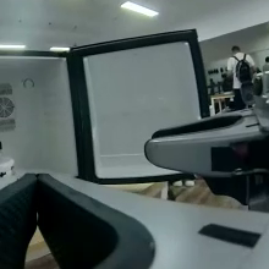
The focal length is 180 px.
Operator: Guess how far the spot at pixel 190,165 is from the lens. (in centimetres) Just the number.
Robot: 18.5
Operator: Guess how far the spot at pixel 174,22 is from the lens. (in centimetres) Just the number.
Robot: 552.7
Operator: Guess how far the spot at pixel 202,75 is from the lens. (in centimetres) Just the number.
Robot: 60.3
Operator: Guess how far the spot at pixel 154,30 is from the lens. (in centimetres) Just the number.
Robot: 575.0
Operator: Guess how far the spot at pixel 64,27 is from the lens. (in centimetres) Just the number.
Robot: 453.8
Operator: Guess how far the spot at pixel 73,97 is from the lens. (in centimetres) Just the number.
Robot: 57.9
